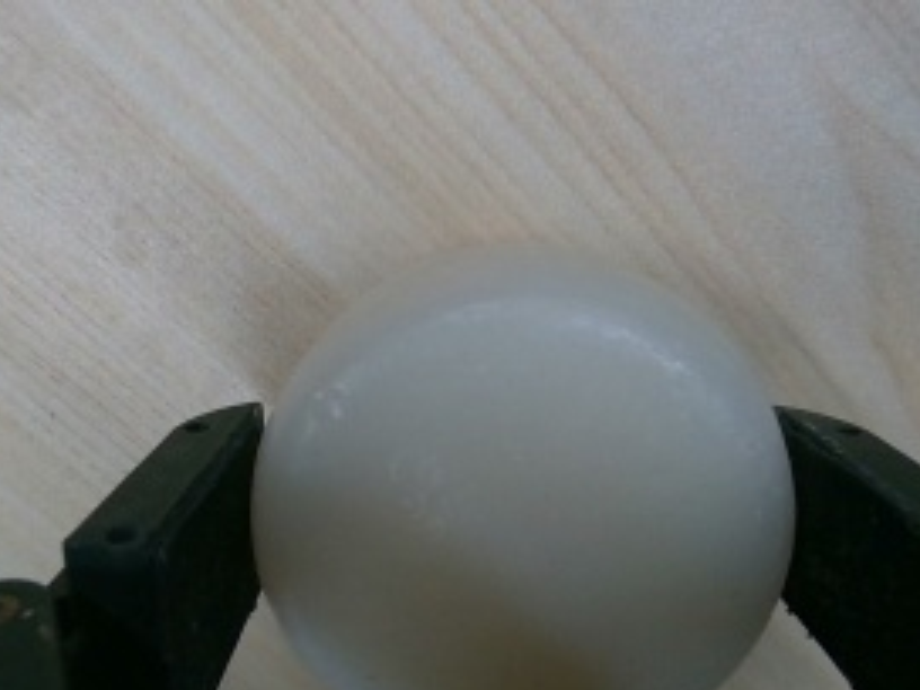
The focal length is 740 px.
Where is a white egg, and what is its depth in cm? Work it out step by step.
Position in the image: (525, 485)
Edges: (264, 439), (778, 585)
Apparent size = sqrt((778 - 264)^2 + (585 - 439)^2) = 534 px
Physical size ≈ 6.0 cm
Distance from the camera = focal length * physical size / apparent size = 740 * 6.0 / 534 = 8.3 cm
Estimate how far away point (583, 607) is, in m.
0.081
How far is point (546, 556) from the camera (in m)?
0.080
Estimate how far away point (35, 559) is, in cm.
12.6
